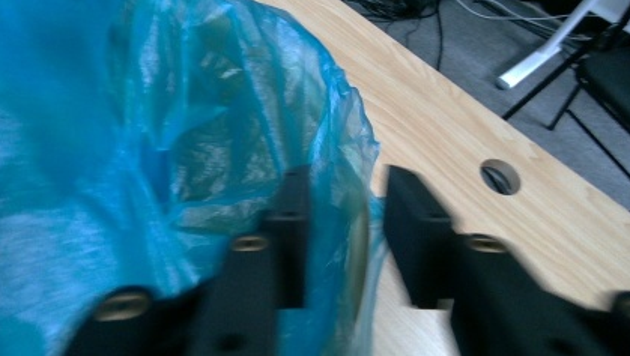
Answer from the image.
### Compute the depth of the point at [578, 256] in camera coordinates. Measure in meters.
I'd say 0.341 meters.

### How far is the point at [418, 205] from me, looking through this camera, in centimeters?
The camera is 8.0 centimeters from the point at [418, 205].

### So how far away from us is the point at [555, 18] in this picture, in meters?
About 1.623 meters from the camera.

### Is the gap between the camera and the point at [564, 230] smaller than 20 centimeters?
No

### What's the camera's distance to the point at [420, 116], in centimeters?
Maybe 41.6 centimeters.

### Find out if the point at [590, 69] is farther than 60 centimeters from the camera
Yes

